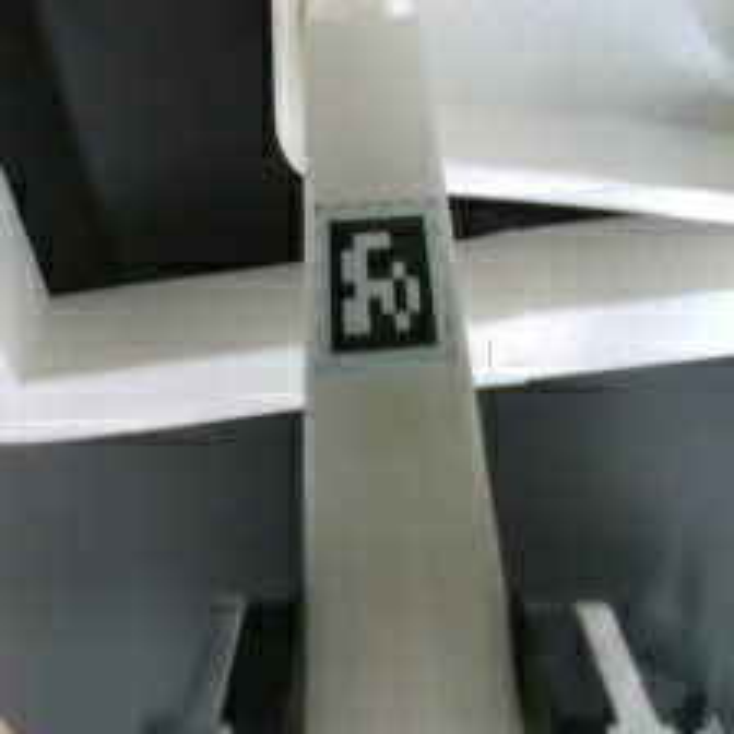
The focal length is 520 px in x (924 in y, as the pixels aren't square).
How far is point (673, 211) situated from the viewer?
184 millimetres

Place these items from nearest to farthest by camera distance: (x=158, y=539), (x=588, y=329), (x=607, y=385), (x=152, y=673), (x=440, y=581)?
(x=440, y=581) → (x=588, y=329) → (x=607, y=385) → (x=158, y=539) → (x=152, y=673)

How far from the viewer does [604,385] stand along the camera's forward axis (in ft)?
0.86

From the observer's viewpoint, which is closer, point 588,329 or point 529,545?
point 588,329

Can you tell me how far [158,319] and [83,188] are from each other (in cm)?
4.0

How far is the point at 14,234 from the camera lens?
208mm

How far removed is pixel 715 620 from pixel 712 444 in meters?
0.12

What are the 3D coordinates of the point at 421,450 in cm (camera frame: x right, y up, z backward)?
(0.8, -0.8, -8.5)

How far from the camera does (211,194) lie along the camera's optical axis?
0.21 meters

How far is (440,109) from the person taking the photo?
0.19 metres

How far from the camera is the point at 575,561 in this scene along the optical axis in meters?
0.32

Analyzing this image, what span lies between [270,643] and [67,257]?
19.0cm

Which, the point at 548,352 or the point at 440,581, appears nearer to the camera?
the point at 440,581

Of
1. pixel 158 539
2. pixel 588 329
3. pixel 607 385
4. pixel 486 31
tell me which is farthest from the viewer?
pixel 158 539

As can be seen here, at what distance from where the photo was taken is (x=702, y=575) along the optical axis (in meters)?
0.33

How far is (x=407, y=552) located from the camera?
80mm

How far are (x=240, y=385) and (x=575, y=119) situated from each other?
0.14m

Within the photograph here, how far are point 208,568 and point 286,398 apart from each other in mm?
135

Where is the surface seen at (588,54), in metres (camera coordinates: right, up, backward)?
(0.078, 0.062, -0.187)

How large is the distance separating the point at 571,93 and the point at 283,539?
0.666 feet

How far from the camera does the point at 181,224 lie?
0.21 metres

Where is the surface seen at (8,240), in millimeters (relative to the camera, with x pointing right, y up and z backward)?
(-143, 27, -204)

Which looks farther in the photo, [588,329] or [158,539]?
[158,539]
